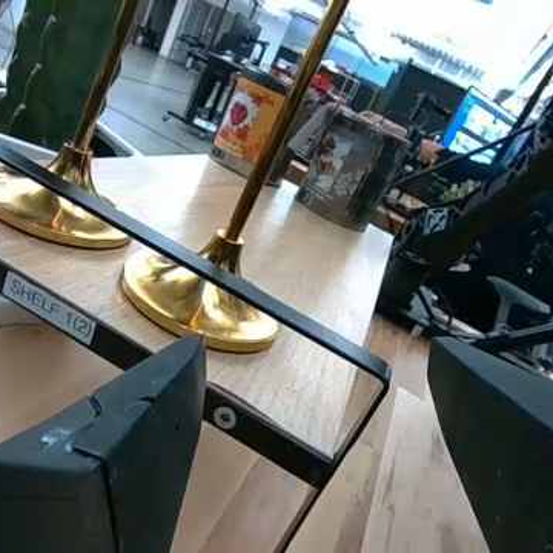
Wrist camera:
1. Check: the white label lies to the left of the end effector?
Yes
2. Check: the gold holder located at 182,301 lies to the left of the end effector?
Yes
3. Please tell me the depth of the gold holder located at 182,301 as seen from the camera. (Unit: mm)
182mm
